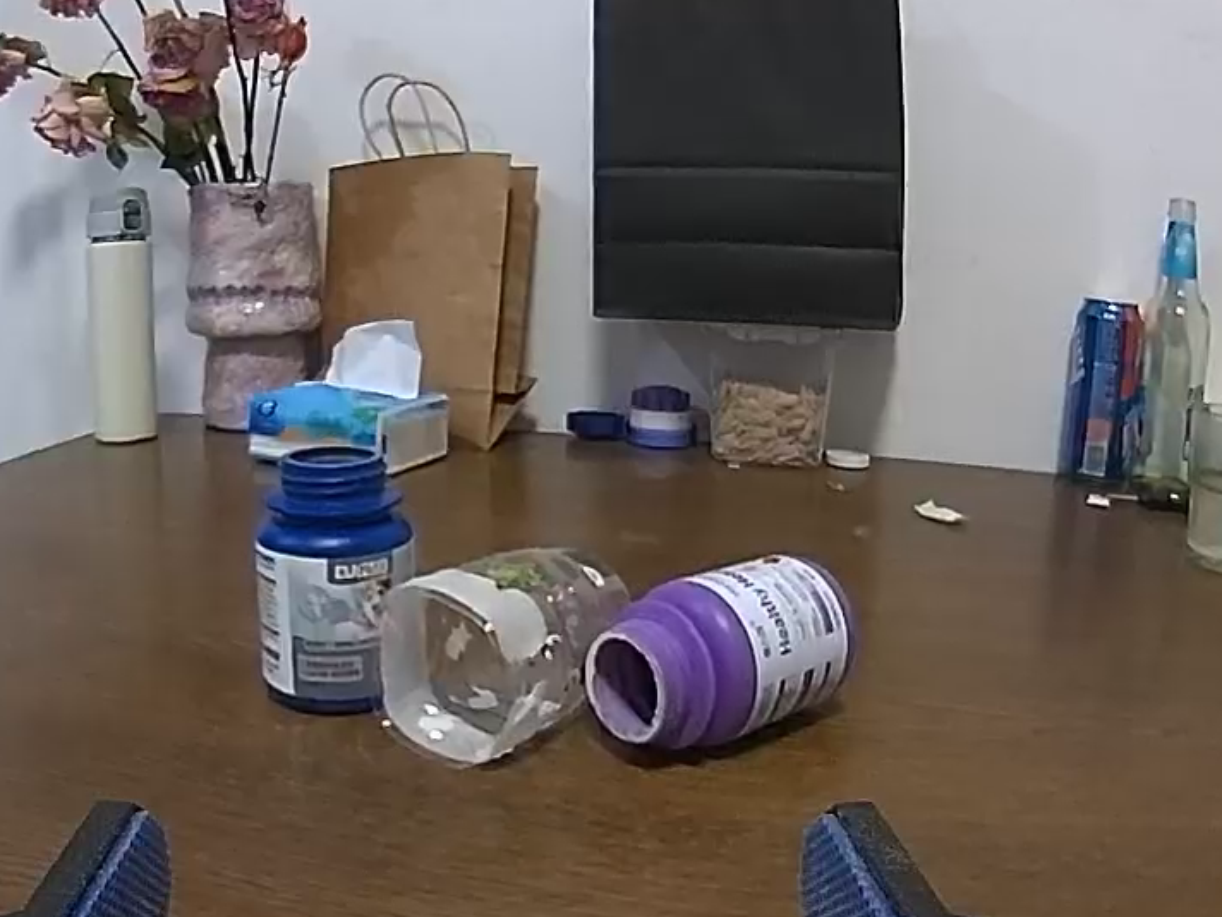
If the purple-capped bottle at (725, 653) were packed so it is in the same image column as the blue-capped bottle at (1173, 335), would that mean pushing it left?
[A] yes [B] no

[B]

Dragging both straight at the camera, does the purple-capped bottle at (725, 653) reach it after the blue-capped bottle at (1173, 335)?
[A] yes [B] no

[B]

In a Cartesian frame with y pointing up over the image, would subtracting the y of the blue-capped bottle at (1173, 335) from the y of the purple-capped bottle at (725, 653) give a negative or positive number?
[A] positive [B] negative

[B]

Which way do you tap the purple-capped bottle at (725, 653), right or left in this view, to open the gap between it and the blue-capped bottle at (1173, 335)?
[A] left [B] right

[A]

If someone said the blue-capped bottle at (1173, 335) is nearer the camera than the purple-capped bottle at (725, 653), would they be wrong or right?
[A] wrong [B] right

[A]

